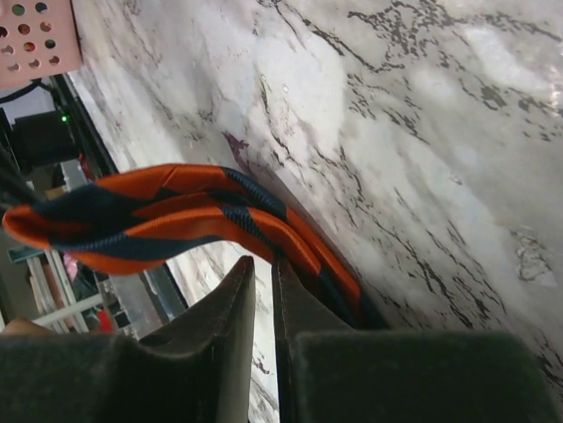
Give me the range from the camera to the spot at (423, 245). A rough figure will do. Say it as you would aloud. -> Ten centimetres.
What's the distance from my viewpoint to the spot at (285, 192)? A rough figure will do. Say it as you would aloud. -> Fourteen centimetres.
Please report the distance between the lens and the spot at (167, 180). A rough figure will do. Say it as you would aloud. -> Fourteen centimetres.
distance from the spot at (423, 245) to the spot at (252, 89)? A rough figure will do. Say it as you would aloud. -> Eight centimetres.
What depth does the camera see the spot at (171, 196) at? A rough figure will do. Say it as you would aloud. -> Fifteen centimetres.
How far is the spot at (357, 251) from where the picture was taken? A rough figure will do. Say it as you would aloud. -> Twelve centimetres.
